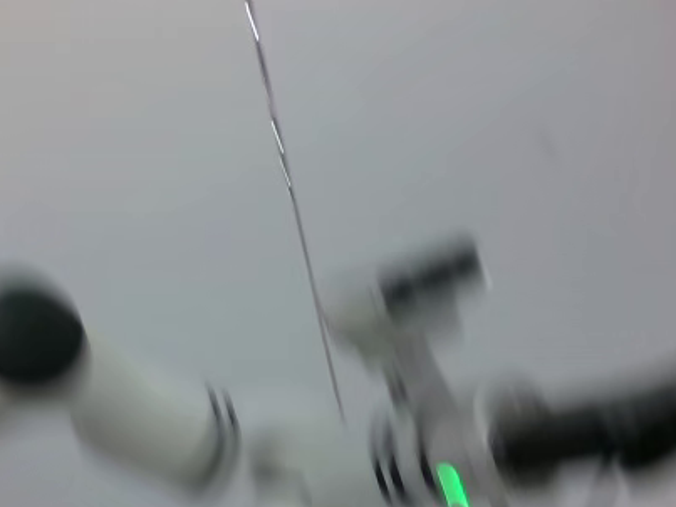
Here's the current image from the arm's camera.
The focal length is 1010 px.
Operator: How far is the spot at column 91, row 487 from me, looking through this camera?
Robot: 0.840 m
Operator: What's the distance between the spot at column 663, row 277 and the spot at column 613, row 297?
Robot: 0.050 m
Operator: At what distance from the camera does the spot at column 636, row 44 appear?
Robot: 0.949 m
Operator: I want to know how far the spot at column 0, row 217 is from the camera.
Robot: 0.849 m
